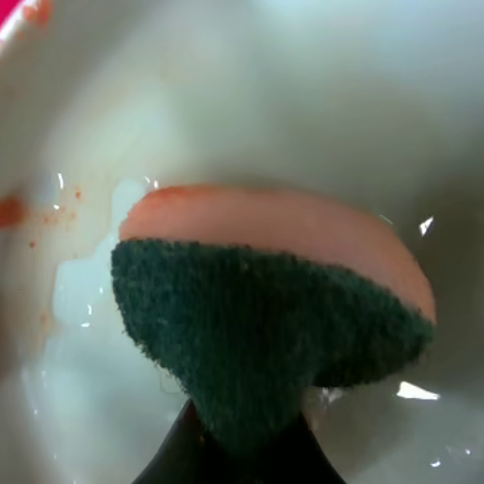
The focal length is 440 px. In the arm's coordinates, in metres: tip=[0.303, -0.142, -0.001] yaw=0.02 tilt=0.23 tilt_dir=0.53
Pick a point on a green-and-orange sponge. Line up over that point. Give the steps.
Green-and-orange sponge: pixel (270, 316)
Going straight down, the gripper lands at: (234, 377)
Error right in the picture: about 0.002 m
Error up in the picture: about 0.029 m
Picture right, in the arm's axes = (cos(yaw), sin(yaw)) = (cos(0.02), sin(0.02)) = (1.000, 0.020)
Picture up, in the arm's axes = (-sin(yaw), cos(yaw)) = (-0.020, 1.000)
Move = error right * picture right + error up * picture up = 0.002 * (1.000, 0.020) + 0.029 * (-0.020, 1.000) = (0.001, 0.029) m
New position = tip + move = (0.303, -0.142) + (0.001, 0.029) = (0.304, -0.113) m
Distance to move = sqrt(0.001^2 + 0.029^2) = 0.029 m
Lined up already (within 0.02 m)? 0.029 >= 0.02, so no
